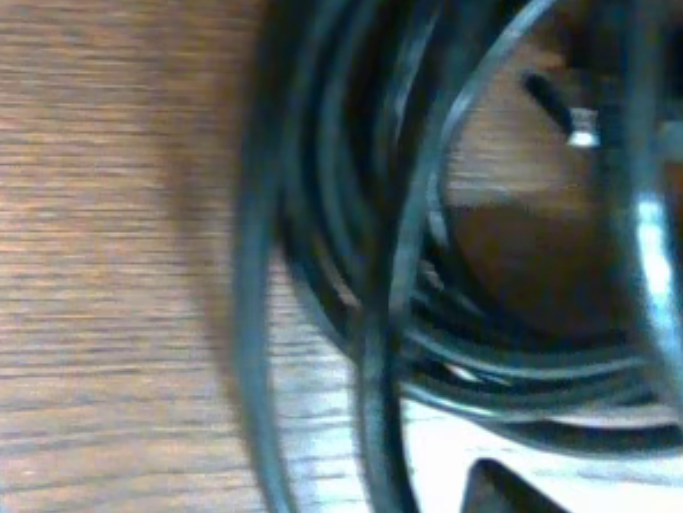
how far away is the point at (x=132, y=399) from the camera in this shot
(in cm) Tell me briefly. 13.3 cm, roughly.
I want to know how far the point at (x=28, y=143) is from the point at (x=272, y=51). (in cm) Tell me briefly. Just about 4.0 cm.
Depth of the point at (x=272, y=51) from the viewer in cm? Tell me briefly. Somewhere near 10.9 cm.
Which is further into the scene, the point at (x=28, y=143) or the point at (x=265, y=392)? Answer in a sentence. I think the point at (x=265, y=392).
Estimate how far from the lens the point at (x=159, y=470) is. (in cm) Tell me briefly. Close to 14.2 cm.
